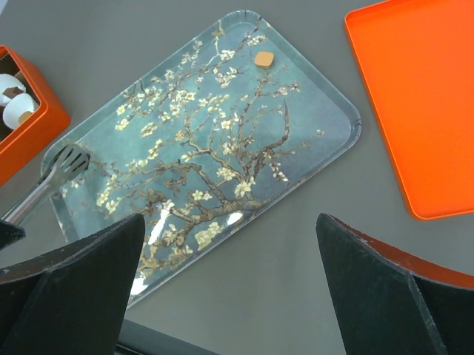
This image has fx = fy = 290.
Operator: What's the remaining forward stroke to the blossom-patterned tray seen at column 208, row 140?
[A] 14.9 inches [B] 6.3 inches [C] 9.7 inches
Robot: C
Operator: side-to-side offset of the blossom-patterned tray from fingertips
[A] 1.5 inches to the left [B] 1.5 inches to the right
Robot: A
